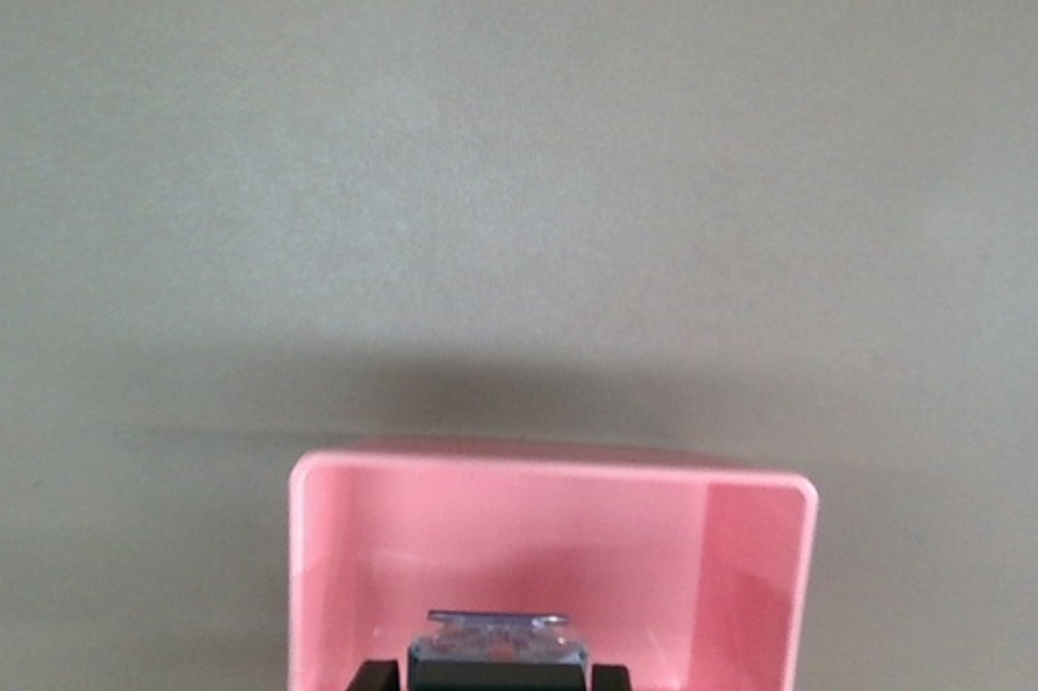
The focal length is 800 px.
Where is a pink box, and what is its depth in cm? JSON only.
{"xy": [675, 557], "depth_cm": 29.6}
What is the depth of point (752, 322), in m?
0.290
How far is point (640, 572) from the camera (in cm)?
29.5
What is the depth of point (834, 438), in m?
0.301
